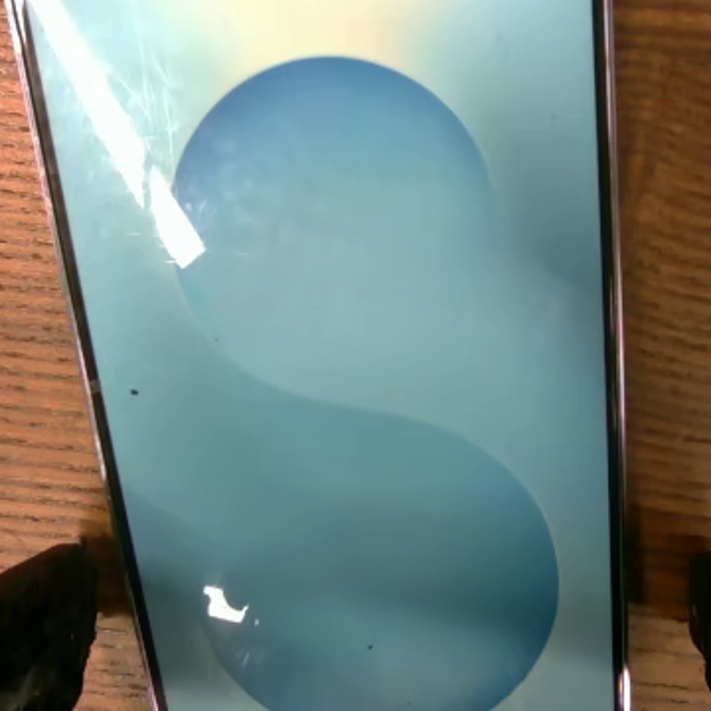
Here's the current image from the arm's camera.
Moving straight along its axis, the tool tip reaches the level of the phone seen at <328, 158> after 1.5 cm.
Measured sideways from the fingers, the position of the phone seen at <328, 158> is 0.9 cm to the left.
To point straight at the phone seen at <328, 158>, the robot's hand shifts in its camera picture up.
